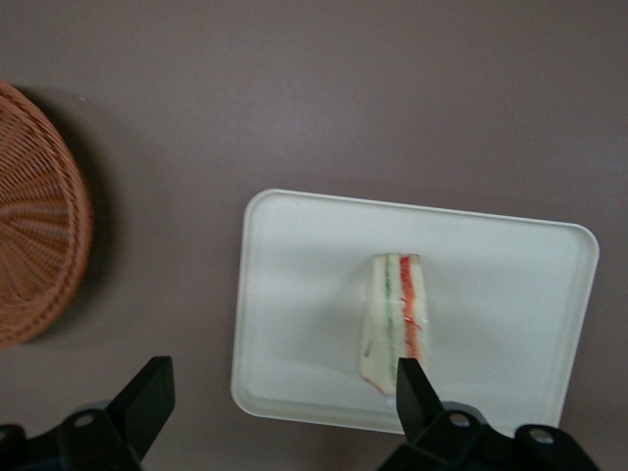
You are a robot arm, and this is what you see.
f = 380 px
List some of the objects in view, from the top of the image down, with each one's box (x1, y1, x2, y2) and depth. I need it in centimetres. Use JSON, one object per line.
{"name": "brown wicker basket", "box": [0, 80, 92, 348], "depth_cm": 41.1}
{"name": "white tray", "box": [232, 189, 599, 434], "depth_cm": 41.9}

